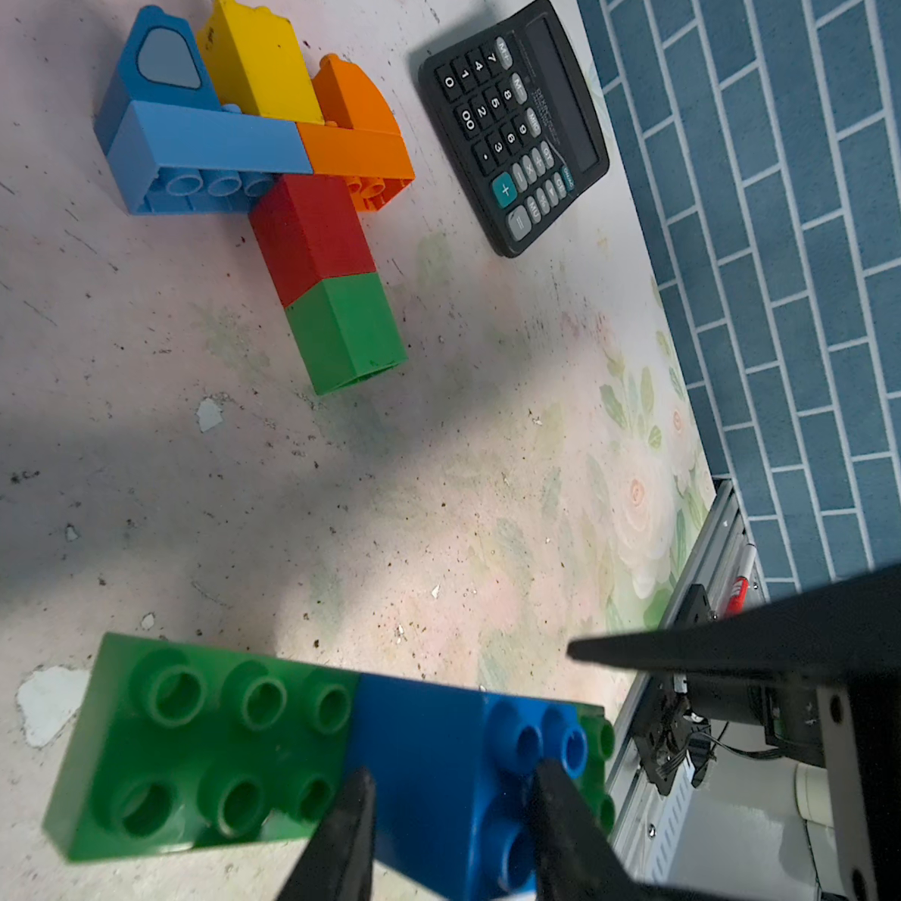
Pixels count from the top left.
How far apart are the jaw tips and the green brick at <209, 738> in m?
0.044 metres
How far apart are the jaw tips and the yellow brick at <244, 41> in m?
0.238 metres
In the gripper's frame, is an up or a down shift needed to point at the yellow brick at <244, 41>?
up
